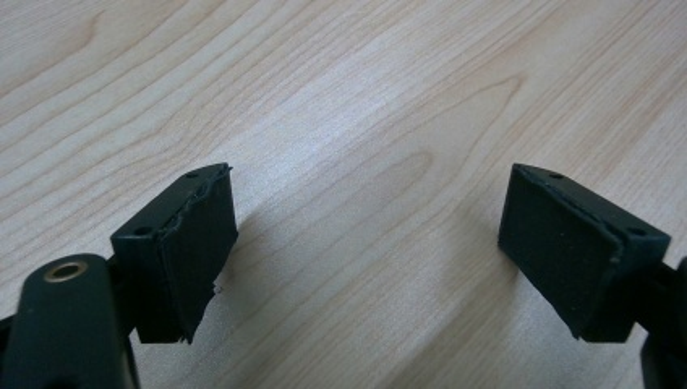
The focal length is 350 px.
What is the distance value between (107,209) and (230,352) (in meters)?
0.059

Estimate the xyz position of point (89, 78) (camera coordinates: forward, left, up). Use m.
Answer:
(0.128, 0.093, 0.043)

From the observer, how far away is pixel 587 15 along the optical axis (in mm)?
142

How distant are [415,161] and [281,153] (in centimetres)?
4.4

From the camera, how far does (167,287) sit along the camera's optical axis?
0.064m

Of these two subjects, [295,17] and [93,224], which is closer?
[93,224]

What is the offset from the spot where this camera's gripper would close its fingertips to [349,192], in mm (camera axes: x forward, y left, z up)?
(3, 3, -4)

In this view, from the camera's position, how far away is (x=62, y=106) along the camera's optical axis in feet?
0.403

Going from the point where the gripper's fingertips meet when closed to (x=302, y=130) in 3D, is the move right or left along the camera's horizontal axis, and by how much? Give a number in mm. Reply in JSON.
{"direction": "left", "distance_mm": 19}

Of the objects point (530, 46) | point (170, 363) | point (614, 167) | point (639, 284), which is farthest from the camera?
point (530, 46)

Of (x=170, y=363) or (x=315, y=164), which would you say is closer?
(x=170, y=363)

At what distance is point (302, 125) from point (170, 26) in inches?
2.82

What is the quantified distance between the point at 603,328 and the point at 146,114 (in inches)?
5.54

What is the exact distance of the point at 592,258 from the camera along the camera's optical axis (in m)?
0.065

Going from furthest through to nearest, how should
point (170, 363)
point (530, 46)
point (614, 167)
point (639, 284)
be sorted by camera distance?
point (530, 46) → point (614, 167) → point (170, 363) → point (639, 284)

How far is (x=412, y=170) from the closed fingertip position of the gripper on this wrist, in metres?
0.018

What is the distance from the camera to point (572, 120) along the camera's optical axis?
121 millimetres

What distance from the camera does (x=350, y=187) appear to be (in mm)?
111

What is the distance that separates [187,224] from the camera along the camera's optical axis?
0.230 ft

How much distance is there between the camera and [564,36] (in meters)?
0.137

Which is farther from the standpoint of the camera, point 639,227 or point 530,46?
point 530,46

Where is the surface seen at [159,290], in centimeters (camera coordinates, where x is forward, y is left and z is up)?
(6.4, 3.4, -1.8)

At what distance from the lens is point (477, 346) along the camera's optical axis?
3.65 inches

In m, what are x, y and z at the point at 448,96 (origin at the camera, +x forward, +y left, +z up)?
(0.125, -0.037, 0.035)

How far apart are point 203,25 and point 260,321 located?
4.55 inches

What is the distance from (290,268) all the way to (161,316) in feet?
0.131

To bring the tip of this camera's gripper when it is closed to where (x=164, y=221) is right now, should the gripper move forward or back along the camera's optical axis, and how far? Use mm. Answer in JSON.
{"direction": "back", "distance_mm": 42}
